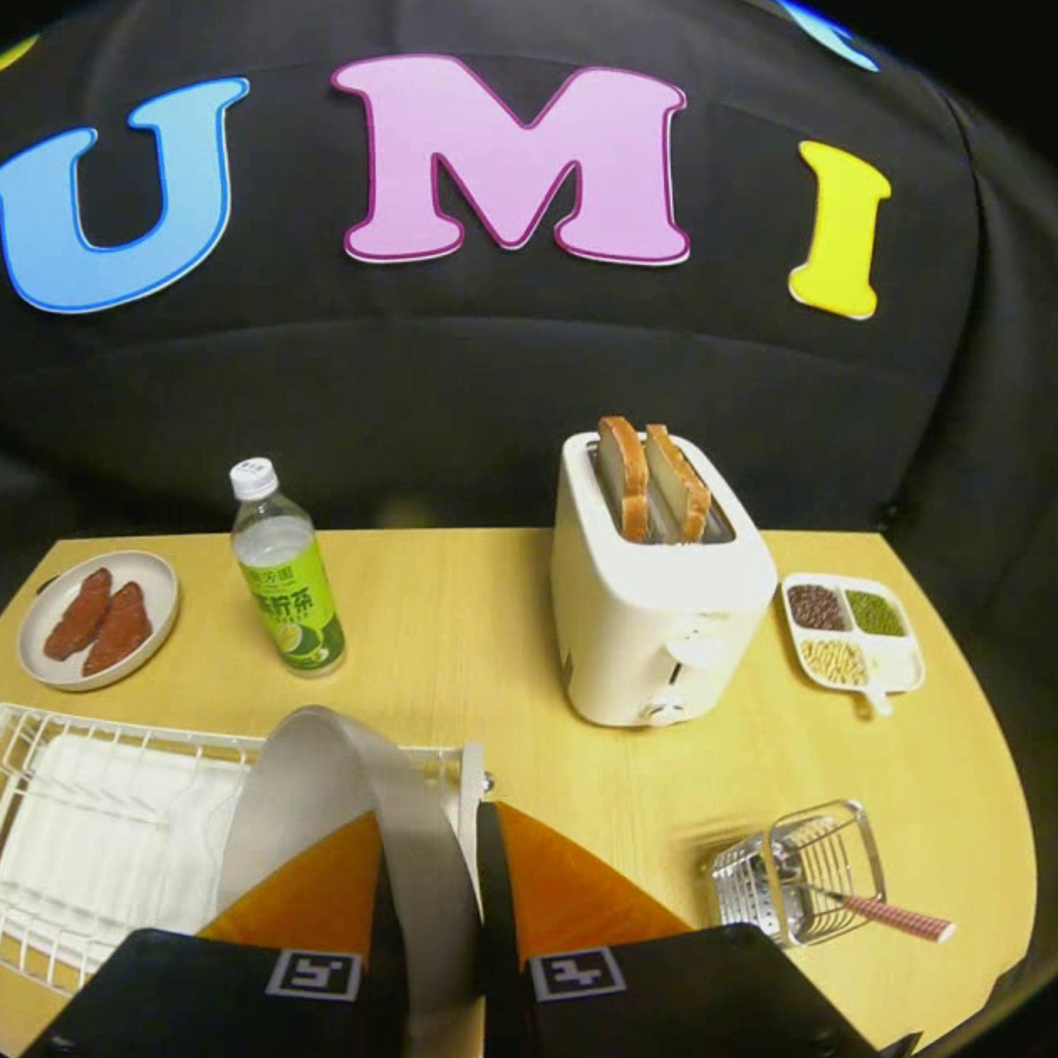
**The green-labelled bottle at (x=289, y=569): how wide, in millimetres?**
Close to 56 mm.

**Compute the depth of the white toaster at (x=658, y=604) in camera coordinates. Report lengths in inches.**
11.5 in, roughly.

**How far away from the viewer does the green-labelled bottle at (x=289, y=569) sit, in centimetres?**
Estimated at 35.5 cm.

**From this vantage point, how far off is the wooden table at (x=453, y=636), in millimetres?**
Around 476 mm.

